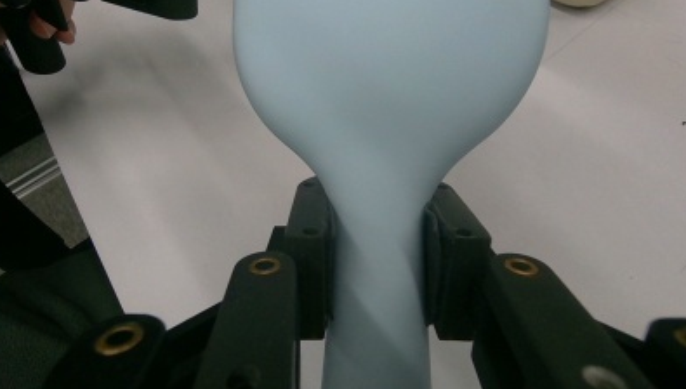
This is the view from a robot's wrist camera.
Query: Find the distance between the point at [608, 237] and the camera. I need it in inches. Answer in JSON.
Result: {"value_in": 6.9}
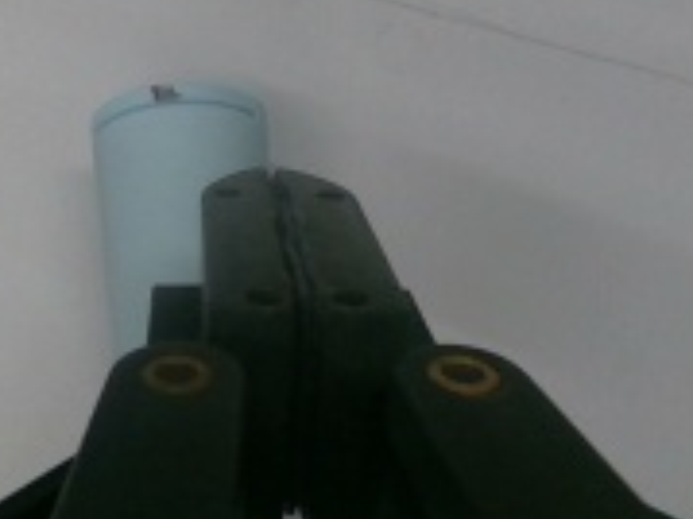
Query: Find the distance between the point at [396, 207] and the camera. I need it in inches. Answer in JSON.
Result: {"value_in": 6.3}
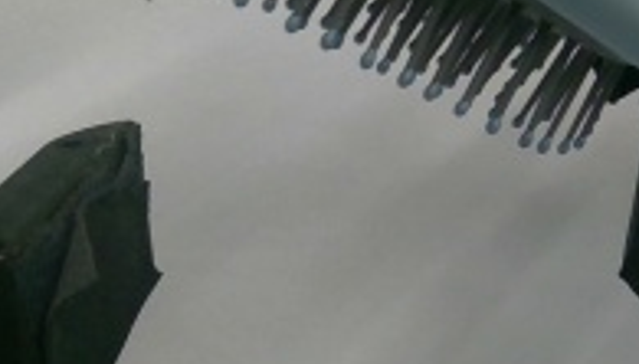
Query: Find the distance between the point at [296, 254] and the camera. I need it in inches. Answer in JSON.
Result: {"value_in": 8.2}
